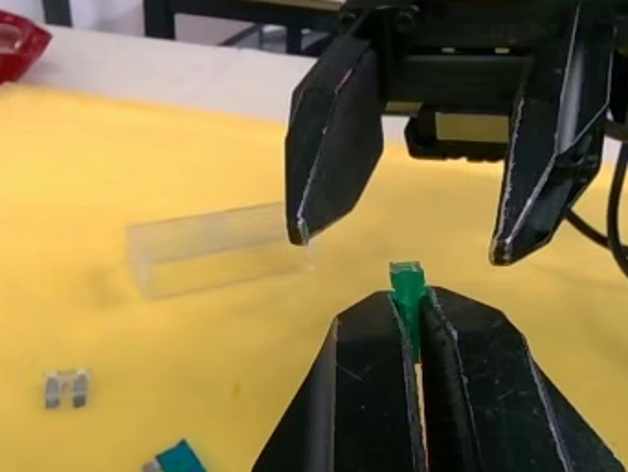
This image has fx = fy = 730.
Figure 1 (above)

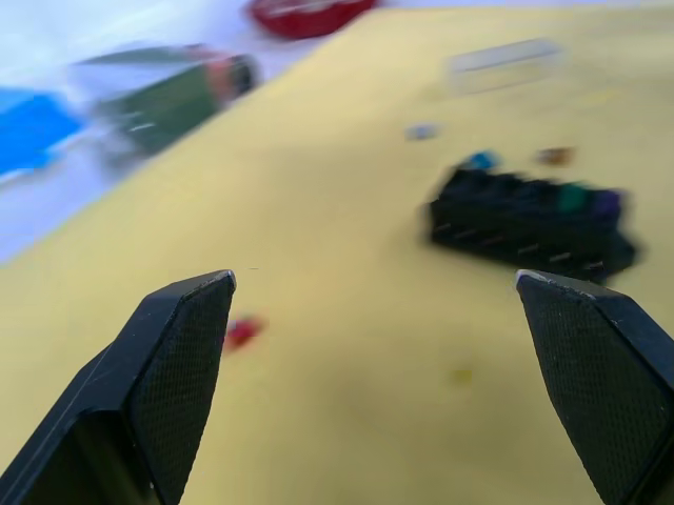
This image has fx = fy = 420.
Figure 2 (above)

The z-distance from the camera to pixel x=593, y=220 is nineteen centimetres.
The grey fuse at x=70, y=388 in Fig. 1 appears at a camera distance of thirty centimetres.
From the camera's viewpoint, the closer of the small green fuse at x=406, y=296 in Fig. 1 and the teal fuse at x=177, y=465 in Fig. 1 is the small green fuse.
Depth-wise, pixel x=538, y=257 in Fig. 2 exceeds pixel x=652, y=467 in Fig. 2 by fifteen centimetres.
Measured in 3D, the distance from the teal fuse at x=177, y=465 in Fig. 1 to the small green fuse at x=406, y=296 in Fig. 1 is nineteen centimetres.
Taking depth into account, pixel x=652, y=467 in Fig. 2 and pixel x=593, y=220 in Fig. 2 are sixteen centimetres apart.
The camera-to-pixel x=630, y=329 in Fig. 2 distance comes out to seven centimetres.
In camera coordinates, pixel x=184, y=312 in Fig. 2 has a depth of seven centimetres.
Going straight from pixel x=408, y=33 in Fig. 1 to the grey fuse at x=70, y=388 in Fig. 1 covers twenty centimetres.
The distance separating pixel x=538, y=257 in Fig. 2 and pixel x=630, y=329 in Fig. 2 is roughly fifteen centimetres.
